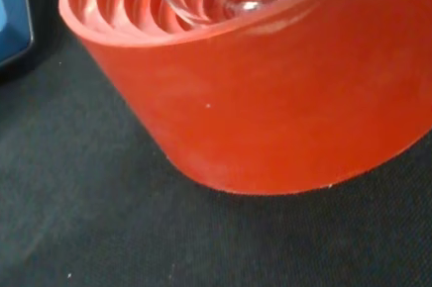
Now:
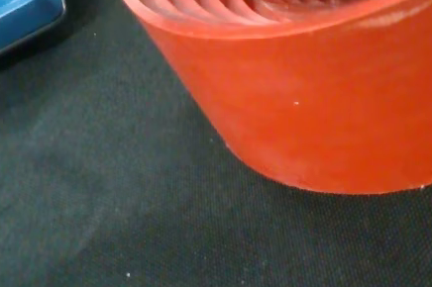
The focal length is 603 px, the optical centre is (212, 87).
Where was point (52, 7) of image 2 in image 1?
[19, 37]
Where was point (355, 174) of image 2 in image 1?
[269, 174]
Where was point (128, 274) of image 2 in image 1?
[69, 275]
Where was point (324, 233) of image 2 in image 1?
[244, 230]
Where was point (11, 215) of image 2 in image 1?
out of view
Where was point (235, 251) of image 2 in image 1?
[165, 250]
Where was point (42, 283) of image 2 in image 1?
out of view
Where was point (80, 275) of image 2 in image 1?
[26, 278]
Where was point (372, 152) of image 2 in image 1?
[280, 152]
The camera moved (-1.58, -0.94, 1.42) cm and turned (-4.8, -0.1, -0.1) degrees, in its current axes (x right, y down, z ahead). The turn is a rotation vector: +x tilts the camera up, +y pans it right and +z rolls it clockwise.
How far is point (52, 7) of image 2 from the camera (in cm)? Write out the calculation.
In image 1: (19, 37)
Lens distortion: small
With the camera's turn undone = (19, 37) rotated by (4.8, 0.1, 0.1) degrees = (18, -15)
Disparity in x = 18 - 52 = -34 px
Pixels from centre = 18 - 212 = -194 px
Depth = (focal length · move right - pixels from centre · move ahead) / disparity = (603 · (-1.58) - (-194) · 1.42) / (-34) = (-952.74 - (-275.48)) / (-34) = -677.26 / (-34) = 19.9 cm
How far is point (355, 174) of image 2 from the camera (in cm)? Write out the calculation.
In image 1: (269, 174)
Lens distortion: small
With the camera's turn undone = (269, 174) rotated by (4.8, 0.1, 0.1) degrees = (269, 123)
Disparity in x = 269 - 355 = -86 px
Pixels from centre = 269 - 212 = 57 px
Depth = (focal length · move right - pixels from centre · move ahead) / disparity = (603 · (-1.58) - 57 · 1.42) / (-86) = (-952.74 - 80.94) / (-86) = -1033.68 / (-86) = 12.0 cm
